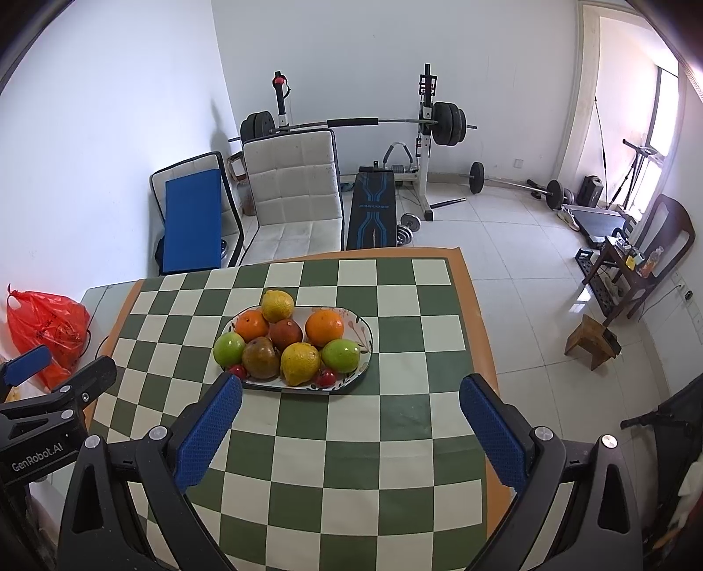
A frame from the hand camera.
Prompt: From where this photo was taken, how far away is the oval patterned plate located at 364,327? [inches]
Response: ~18.0 in.

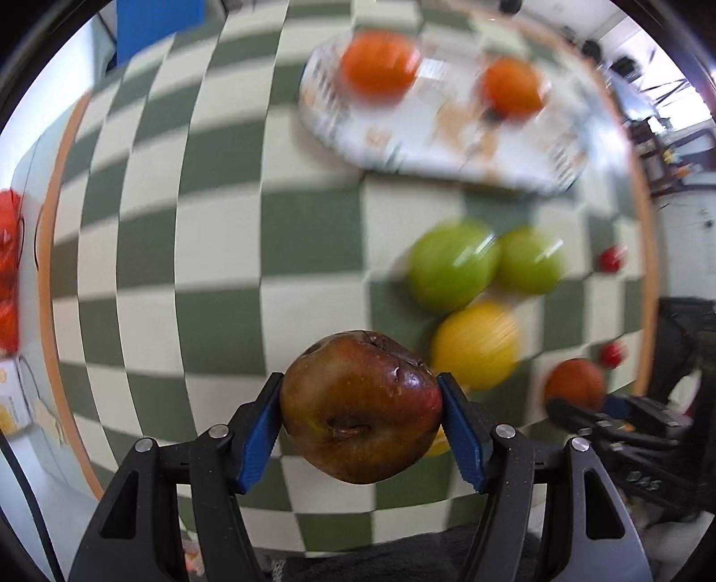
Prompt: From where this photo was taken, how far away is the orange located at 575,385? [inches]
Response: ~5.6 in.

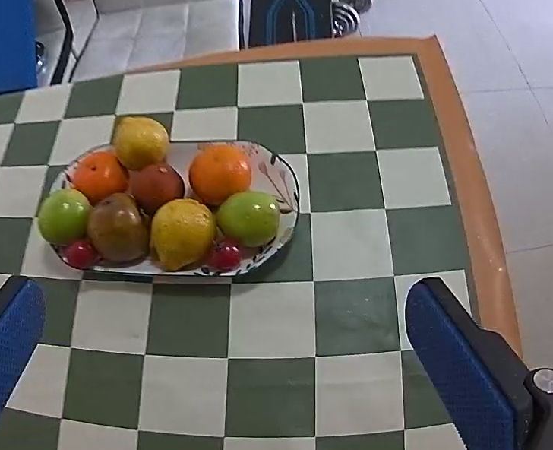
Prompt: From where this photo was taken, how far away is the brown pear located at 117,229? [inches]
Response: ~16.5 in.

